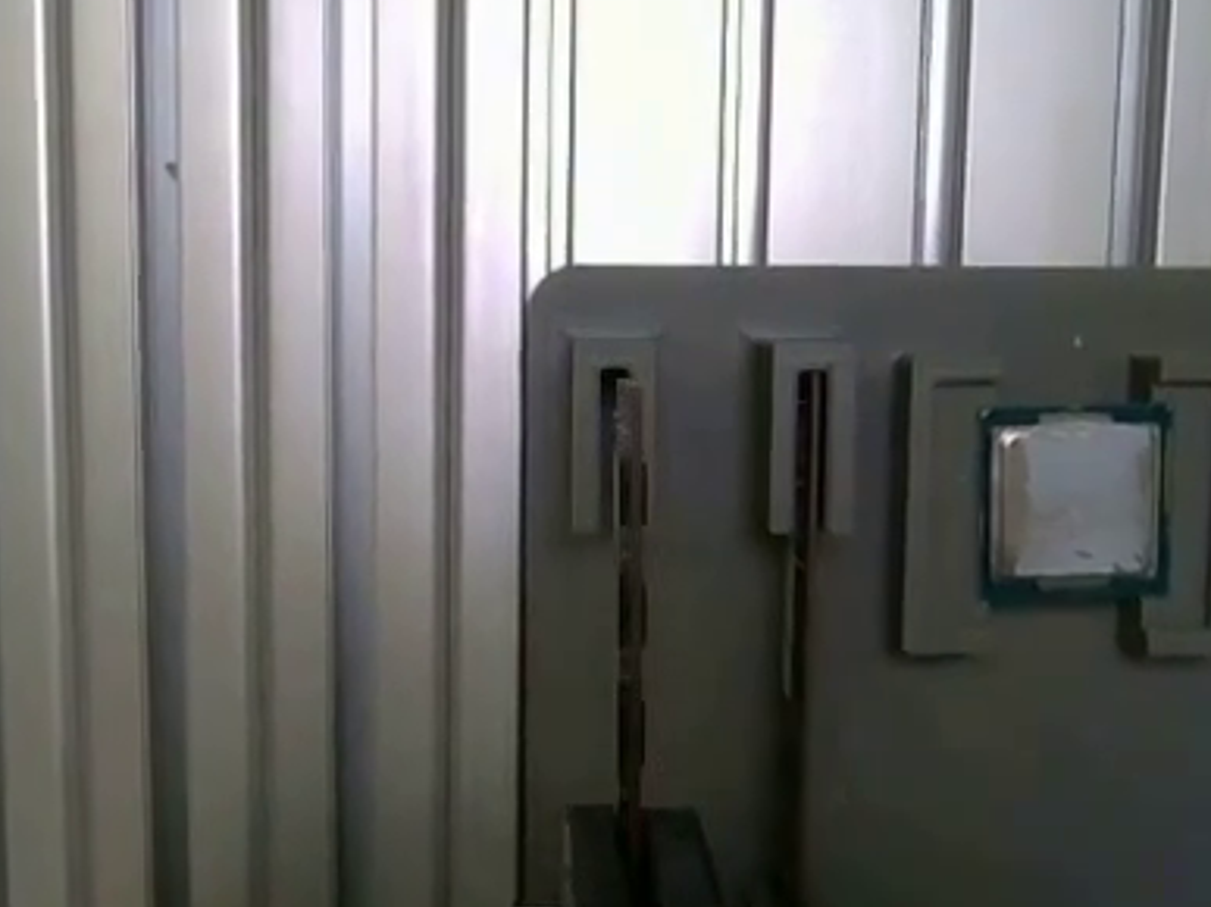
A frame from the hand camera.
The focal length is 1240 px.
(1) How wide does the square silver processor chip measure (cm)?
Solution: 3.1cm
